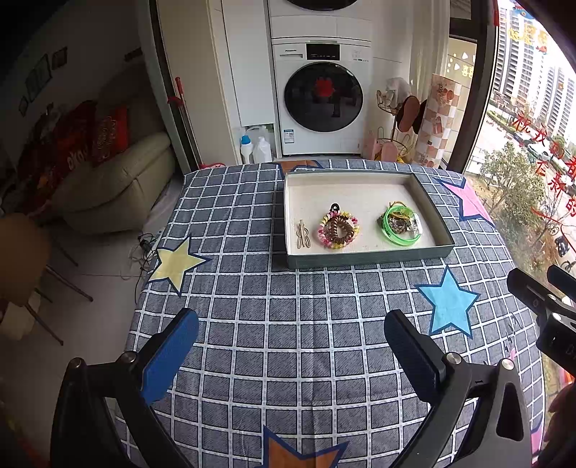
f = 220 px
Question: What's the distance from my viewpoint to the surface at (275, 97)? No need to be exact. Say it as you would aloud.
Answer: Forty-seven inches

Question: Tell me the distance from the viewpoint to the surface at (160, 140). No need to be exact. Say it as you would aloud.
Answer: Forty inches

Question: Depth estimate for the surface at (247, 73), please. No need to be exact. Say it as you would aloud.
Answer: Forty-one inches

Question: please estimate depth for the surface at (306, 293)
No need to be exact. Say it as you would aloud.
Answer: Twelve inches

Question: i need the depth for the surface at (450, 112)
No need to be exact. Say it as you would aloud.
Answer: Twenty-nine inches

Question: Tell me the distance from the viewpoint to the surface at (382, 395). No need to be exact. Say it as you would aloud.
Answer: Nine inches

Question: I'd like to know the distance between the surface at (247, 73) and the surface at (382, 395). No need to be exact. Say it as you would aloud.
Answer: Sixty-one inches

